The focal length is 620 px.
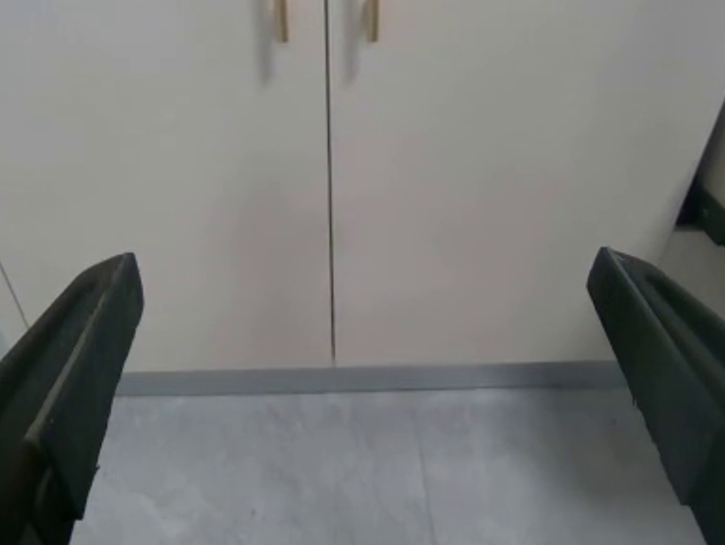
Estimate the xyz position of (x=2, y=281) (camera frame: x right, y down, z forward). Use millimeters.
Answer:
(-464, 12, 758)

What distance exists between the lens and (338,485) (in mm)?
881

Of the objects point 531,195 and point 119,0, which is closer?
point 119,0

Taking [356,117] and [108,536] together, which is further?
[108,536]

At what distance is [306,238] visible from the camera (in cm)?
74.7

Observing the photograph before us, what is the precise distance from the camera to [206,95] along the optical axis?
2.048 ft

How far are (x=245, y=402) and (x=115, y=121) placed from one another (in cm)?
51.7

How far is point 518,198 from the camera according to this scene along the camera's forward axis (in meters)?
0.728

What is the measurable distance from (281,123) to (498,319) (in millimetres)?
402

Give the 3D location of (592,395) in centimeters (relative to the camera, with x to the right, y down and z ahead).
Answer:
(37.0, 19.9, 100.9)

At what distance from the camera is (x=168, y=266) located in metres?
0.757

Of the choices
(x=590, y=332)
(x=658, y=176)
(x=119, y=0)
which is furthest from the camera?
(x=590, y=332)

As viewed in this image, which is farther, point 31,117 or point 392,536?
point 392,536

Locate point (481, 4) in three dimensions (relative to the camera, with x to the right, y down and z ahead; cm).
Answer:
(10.9, -24.8, 58.8)

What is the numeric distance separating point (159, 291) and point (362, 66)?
38.3 cm

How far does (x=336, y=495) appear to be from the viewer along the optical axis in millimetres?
868

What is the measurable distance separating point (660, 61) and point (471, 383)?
556 millimetres

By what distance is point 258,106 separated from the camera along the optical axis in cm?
63.7

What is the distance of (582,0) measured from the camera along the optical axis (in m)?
0.593

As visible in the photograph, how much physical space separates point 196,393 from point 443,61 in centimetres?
65.9

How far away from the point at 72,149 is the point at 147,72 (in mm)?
128

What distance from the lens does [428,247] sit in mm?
766

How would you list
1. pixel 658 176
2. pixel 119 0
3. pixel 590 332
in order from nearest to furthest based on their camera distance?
pixel 119 0 < pixel 658 176 < pixel 590 332
